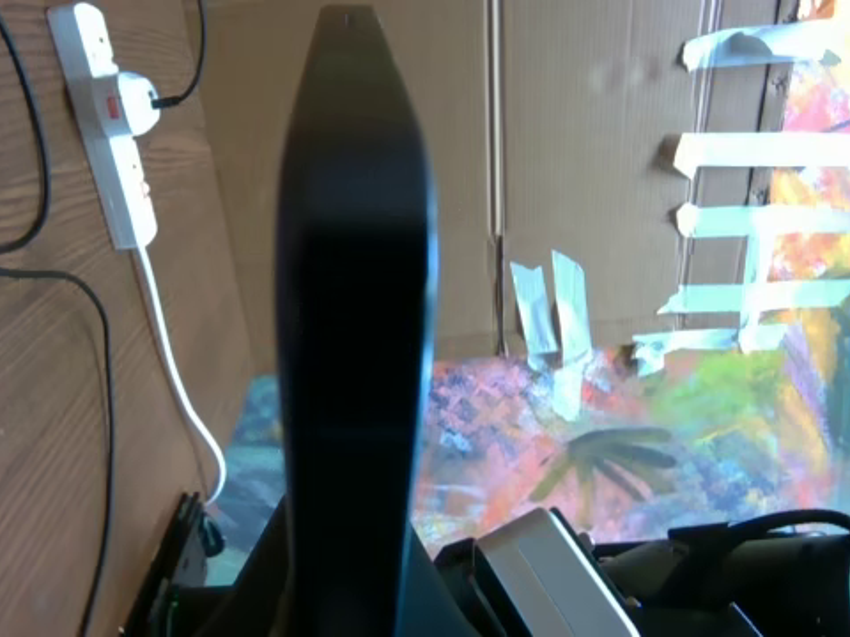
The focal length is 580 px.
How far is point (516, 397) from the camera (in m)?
1.06
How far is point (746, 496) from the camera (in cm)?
113.8
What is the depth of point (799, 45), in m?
0.82
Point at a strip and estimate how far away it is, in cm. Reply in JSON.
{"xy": [780, 43], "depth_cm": 81.9}
